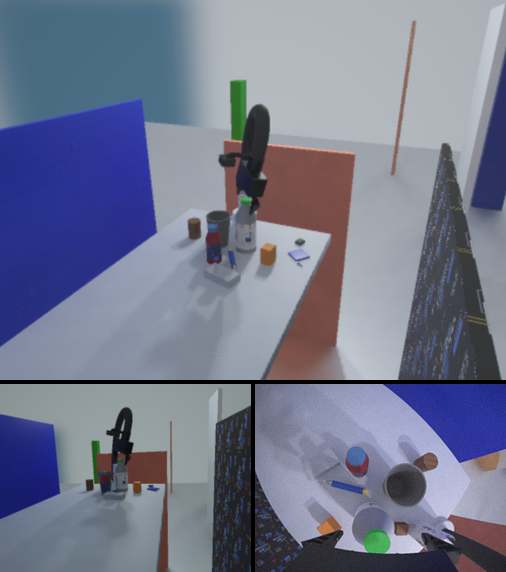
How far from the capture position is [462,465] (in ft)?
4.12

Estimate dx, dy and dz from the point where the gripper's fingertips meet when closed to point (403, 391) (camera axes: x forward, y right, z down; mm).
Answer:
(354, 112, -533)

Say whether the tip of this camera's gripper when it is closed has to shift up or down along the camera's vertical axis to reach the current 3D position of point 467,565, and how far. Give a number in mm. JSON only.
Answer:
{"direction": "down", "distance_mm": 333}

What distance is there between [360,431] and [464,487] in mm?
390

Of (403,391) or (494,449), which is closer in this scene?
(494,449)

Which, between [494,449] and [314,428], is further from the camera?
[494,449]

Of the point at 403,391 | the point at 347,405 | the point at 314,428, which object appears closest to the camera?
the point at 314,428

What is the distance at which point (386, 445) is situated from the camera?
11.99 inches

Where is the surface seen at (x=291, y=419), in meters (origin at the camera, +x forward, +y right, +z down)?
(0.271, -0.302, -0.190)

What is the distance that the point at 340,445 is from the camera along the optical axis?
0.29m

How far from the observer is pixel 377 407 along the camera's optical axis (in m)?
0.31

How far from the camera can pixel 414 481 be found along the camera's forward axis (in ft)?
0.77

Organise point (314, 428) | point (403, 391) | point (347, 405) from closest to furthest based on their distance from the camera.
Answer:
1. point (314, 428)
2. point (347, 405)
3. point (403, 391)

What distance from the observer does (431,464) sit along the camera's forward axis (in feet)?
0.83

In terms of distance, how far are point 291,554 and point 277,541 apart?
0.10 meters

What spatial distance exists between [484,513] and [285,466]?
2.28 metres

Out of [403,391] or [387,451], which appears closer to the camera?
[387,451]

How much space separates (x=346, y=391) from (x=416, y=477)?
1.184 feet

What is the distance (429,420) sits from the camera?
1.697 ft

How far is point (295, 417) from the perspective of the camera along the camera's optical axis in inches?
10.78

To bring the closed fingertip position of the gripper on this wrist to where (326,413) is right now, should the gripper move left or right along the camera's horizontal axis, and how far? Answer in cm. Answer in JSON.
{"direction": "left", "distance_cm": 16.8}

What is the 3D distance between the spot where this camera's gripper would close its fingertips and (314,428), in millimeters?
327

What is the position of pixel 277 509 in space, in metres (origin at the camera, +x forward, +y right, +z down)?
(0.240, -0.311, 0.092)

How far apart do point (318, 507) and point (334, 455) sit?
0.443 ft

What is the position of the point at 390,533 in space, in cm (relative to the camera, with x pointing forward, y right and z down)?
(14.8, 1.2, 7.8)

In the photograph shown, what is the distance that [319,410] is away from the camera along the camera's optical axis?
0.944 feet

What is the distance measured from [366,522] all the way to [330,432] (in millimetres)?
264
